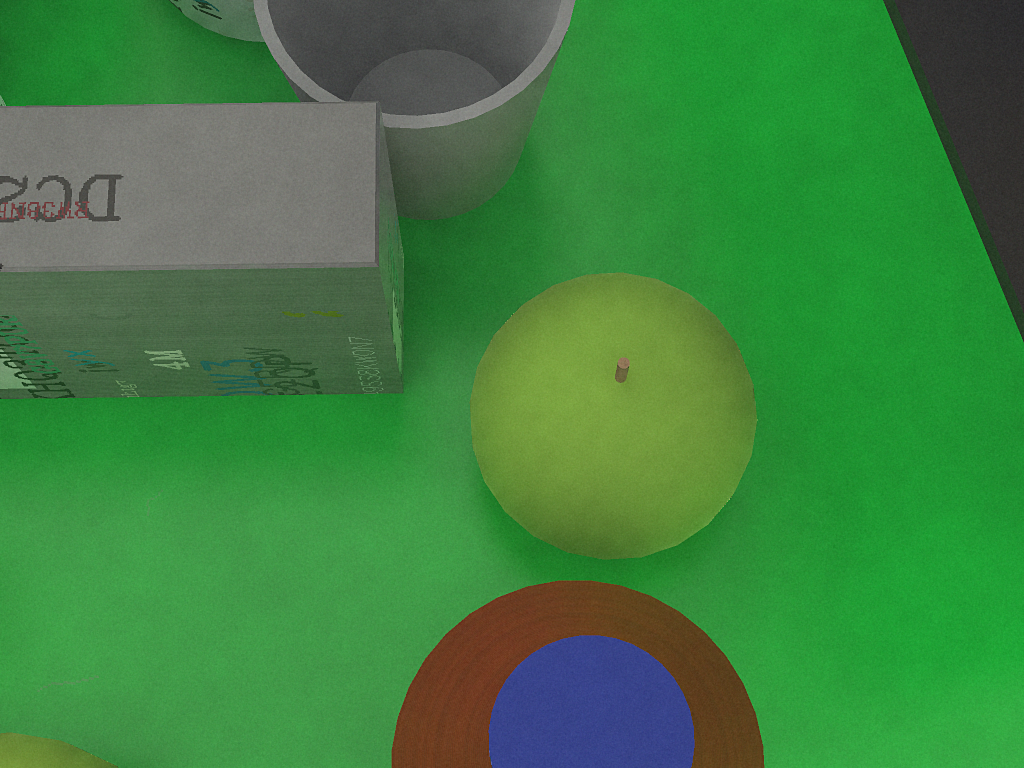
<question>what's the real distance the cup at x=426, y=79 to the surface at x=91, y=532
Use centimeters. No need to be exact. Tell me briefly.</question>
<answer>Best guess: 14cm.</answer>
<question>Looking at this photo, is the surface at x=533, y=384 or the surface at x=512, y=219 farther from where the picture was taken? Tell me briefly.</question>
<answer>The surface at x=512, y=219 is further.</answer>
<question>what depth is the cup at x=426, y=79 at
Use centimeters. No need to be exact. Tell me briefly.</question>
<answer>I'd estimate 46cm.</answer>
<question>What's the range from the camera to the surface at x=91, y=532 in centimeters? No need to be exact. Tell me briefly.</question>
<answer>Estimated at 42cm.</answer>
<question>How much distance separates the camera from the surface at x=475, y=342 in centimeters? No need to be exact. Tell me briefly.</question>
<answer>Roughly 44cm from the viewpoint.</answer>
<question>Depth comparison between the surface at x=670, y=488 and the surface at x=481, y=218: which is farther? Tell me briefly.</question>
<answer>The surface at x=481, y=218 is farther.</answer>
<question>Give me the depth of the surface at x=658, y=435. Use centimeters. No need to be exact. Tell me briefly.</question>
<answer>Its depth is about 37cm.</answer>
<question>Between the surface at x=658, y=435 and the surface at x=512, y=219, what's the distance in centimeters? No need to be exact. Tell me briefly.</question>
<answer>I get 10cm.</answer>
